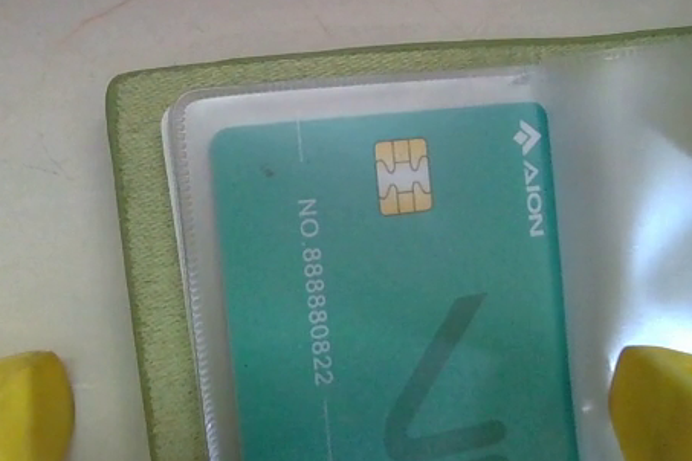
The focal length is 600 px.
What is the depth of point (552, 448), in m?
0.10
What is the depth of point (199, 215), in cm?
8.7
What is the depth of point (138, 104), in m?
0.09
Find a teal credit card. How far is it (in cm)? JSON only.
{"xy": [388, 325], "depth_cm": 9.0}
